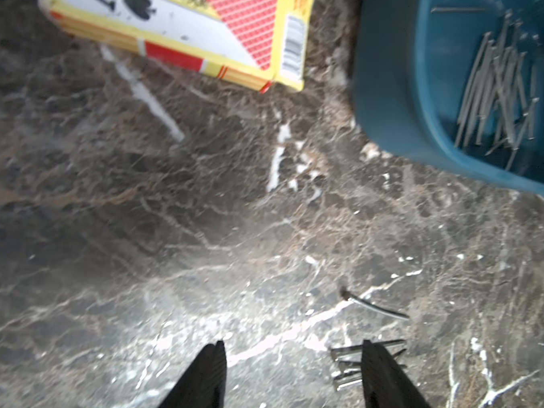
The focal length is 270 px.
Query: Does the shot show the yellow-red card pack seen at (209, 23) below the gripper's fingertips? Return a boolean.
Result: False.
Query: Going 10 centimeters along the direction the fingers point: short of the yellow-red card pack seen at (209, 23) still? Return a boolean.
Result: False
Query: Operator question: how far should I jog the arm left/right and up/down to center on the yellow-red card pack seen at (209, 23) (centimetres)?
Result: 3.9 centimeters to the left; 10.1 centimeters up.
